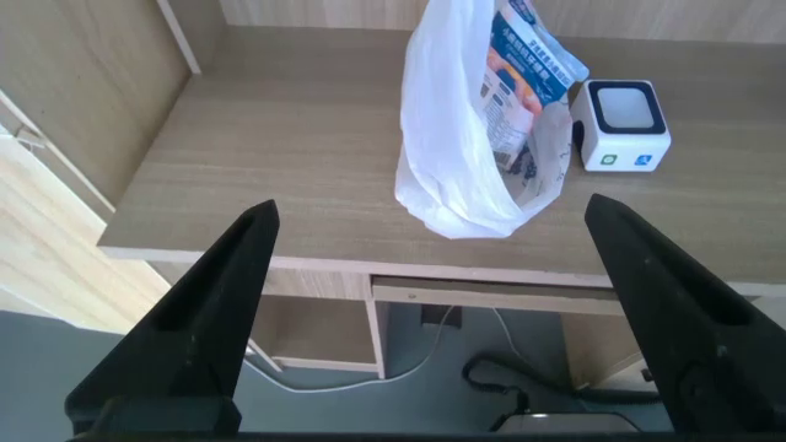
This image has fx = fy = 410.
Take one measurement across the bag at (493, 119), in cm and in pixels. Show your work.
Actual size ~ 20.3 cm
Edge pixels: (400, 112), (571, 125)
Size in the image = sqrt((571 - 400)**2 + (125 - 112)**2) = 171 px
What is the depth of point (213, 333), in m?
0.085
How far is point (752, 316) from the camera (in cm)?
8.1
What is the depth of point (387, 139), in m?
0.542
